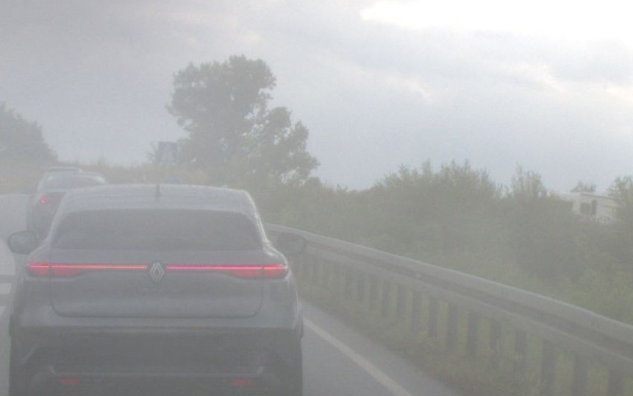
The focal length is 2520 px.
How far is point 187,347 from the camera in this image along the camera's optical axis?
45.1 ft

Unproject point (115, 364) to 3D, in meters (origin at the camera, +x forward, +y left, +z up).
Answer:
(13.73, 1.10, -0.90)

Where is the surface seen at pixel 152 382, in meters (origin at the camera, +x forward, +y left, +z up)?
(13.73, 0.89, -1.00)

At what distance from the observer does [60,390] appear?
13701 mm

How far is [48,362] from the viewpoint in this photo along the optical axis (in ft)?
44.9

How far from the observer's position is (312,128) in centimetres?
1394

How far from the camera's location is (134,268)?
45.3 feet

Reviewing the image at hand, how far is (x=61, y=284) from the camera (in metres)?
13.8

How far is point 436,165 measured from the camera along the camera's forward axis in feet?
45.2

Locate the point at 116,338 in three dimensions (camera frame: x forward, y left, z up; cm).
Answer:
(1373, 109, -76)

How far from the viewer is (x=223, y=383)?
1377 cm

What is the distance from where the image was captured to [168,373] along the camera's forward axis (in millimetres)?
13701
